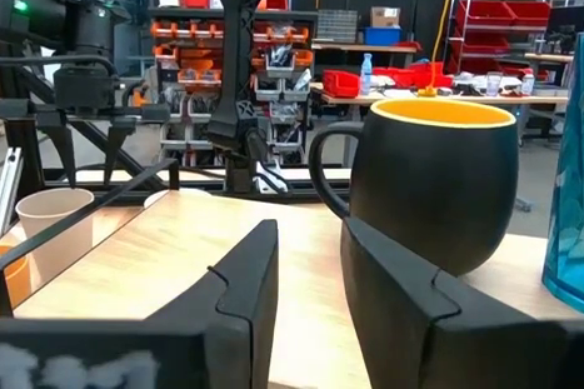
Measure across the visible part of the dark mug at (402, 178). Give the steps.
Real size: about 13.5 cm
Opposite edges: (309, 163), (514, 197)
Size in the image = sqrt((514 - 309)^2 + (197 - 163)^2) = 208 px
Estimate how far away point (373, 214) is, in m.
0.256
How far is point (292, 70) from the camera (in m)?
2.167
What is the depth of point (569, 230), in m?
0.244
